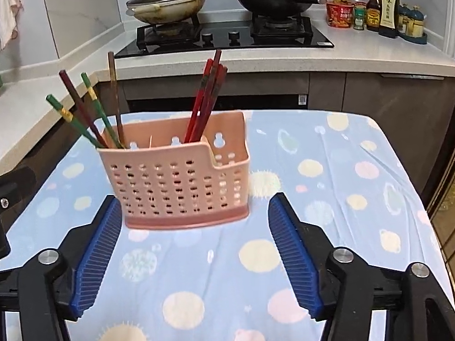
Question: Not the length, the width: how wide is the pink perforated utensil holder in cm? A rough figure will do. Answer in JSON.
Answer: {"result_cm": 18}

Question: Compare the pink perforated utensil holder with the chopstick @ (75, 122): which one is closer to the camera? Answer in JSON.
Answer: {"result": "chopstick"}

